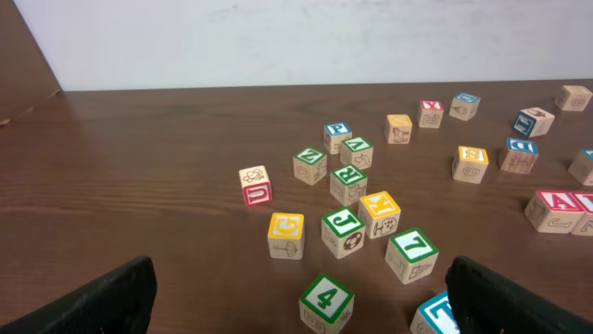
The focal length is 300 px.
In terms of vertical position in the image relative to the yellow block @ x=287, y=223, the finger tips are further down.
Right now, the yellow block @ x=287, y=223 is 0.182 meters from the gripper tips.
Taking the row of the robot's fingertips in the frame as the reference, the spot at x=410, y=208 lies above it.
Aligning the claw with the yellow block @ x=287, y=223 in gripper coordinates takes 0.010 meters left and 0.095 meters down.
